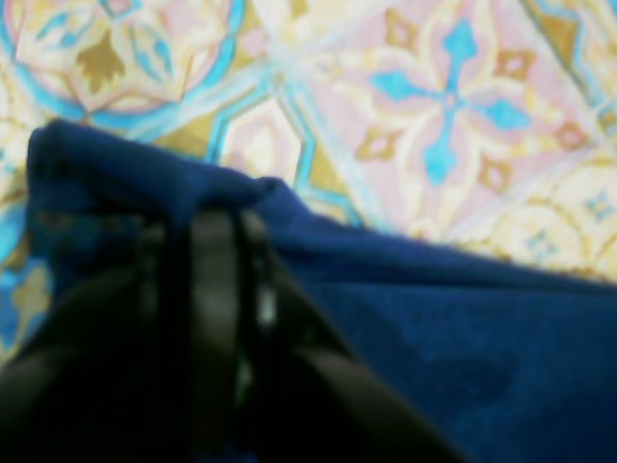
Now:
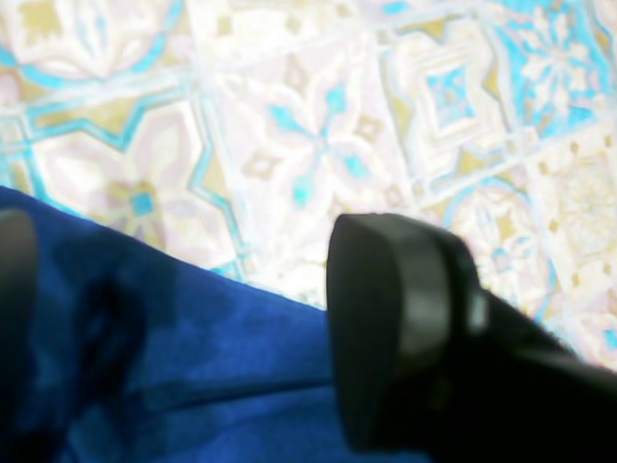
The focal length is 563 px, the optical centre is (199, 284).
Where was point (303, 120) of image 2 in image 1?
[421, 80]
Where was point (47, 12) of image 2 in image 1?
[105, 54]
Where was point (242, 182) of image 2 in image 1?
[358, 170]
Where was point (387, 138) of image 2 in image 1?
[544, 68]
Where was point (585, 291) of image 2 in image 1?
out of view
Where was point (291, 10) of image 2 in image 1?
out of view
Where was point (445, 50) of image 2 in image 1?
out of view
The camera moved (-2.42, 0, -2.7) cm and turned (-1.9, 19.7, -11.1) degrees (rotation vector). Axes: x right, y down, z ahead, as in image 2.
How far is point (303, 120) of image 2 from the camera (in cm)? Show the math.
Same point in image 1: (421, 80)
Lens distortion: small
Corrected for the turn = (421, 80) rotated by (1.9, -19.7, 11.1) degrees = (253, 101)
Disparity in x = 253 - 303 = -50 px
Pixels from centre = 253 - 199 = 54 px
Depth = (focal length * move right - pixels from centre * move ahead) / disparity = (563 * (-2.42) - 54 * (-2.7)) / (-50) = (-1362.46 - (-145.8)) / (-50) = -1216.66 / (-50) = 24.3 cm
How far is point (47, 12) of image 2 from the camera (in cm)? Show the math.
Same point in image 1: (105, 54)
Lens distortion: small
Corrected for the turn = (105, 54) rotated by (1.9, -19.7, 11.1) degrees = (-60, -32)
Disparity in x = -60 - 47 = -107 px
Pixels from centre = -60 - 199 = -259 px
Depth = (focal length * move right - pixels from centre * move ahead) / disparity = (563 * (-2.42) - (-259) * (-2.7)) / (-107) = (-1362.46 - 699.3) / (-107) = -2061.76 / (-107) = 19.3 cm
